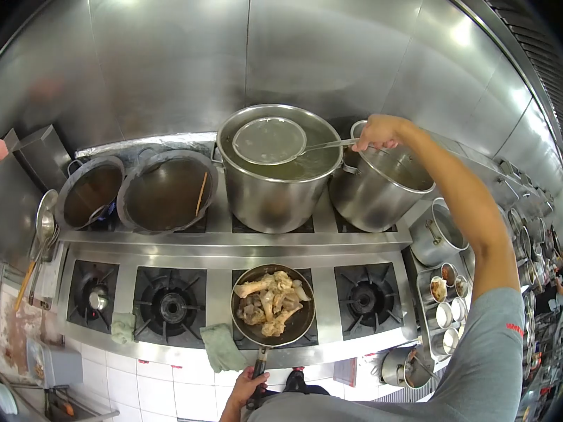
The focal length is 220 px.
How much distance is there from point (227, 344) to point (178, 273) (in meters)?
0.340

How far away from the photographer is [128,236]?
0.695 m

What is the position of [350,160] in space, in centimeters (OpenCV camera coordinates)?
(33.8, -24.9, 100.9)

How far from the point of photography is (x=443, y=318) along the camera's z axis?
0.648 metres

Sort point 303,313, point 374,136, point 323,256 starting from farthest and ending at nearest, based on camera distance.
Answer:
point 323,256 → point 303,313 → point 374,136

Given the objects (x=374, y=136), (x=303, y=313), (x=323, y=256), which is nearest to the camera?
(x=374, y=136)

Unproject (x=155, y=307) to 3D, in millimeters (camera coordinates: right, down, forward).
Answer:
(-504, 379, 695)

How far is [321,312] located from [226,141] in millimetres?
691

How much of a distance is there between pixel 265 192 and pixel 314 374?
4.347 feet

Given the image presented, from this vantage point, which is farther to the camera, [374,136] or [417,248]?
[417,248]

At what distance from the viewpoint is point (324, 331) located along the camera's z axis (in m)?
0.697

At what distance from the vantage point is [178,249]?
826 millimetres

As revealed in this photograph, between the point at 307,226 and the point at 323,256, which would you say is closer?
the point at 307,226

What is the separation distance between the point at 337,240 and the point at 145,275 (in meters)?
0.826

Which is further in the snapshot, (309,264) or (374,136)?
(309,264)

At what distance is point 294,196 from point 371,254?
19.39 inches

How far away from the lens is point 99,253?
2.296ft

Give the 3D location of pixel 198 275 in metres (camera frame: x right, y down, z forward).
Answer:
(-0.308, 0.238, 0.740)

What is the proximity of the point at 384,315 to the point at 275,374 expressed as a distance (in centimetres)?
77.3

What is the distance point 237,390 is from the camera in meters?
0.421

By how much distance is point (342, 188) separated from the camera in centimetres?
80.9

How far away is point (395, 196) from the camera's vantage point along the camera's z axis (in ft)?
2.301

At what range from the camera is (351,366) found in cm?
97.2
